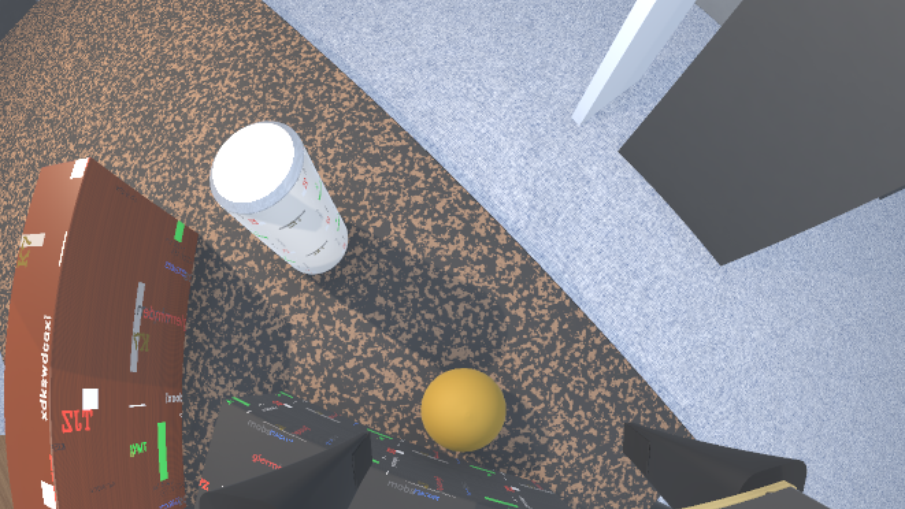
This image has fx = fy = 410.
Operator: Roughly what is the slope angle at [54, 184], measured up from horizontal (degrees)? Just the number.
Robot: 0
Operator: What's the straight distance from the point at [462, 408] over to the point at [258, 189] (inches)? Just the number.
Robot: 6.5
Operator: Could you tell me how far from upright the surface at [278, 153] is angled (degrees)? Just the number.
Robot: 90
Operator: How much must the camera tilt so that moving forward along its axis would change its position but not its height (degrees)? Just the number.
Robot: 73
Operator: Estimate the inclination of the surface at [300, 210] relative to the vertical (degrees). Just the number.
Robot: 0
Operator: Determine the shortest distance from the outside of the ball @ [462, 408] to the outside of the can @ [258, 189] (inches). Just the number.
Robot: 4.4
